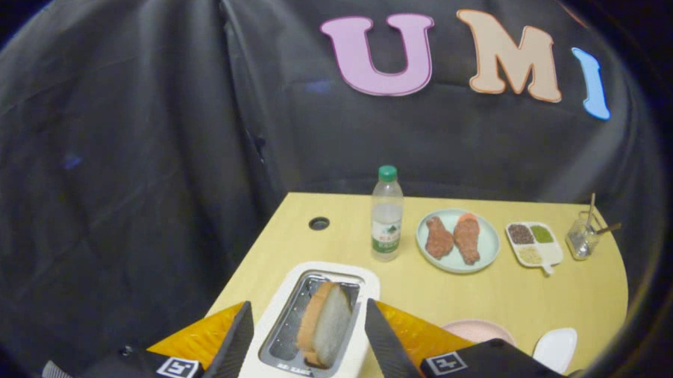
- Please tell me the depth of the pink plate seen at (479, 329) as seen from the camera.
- Estimated at 28.8 centimetres.
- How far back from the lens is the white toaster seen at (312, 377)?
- Approximately 15.8 centimetres.
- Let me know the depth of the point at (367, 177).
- 85.6 centimetres from the camera.
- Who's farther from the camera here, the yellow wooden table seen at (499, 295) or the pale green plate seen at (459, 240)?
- The pale green plate is more distant.
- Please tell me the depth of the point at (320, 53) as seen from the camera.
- 65.4 centimetres.
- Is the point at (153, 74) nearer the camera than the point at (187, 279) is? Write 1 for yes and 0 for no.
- 1
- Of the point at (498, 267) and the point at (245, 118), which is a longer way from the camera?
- That's the point at (245, 118).
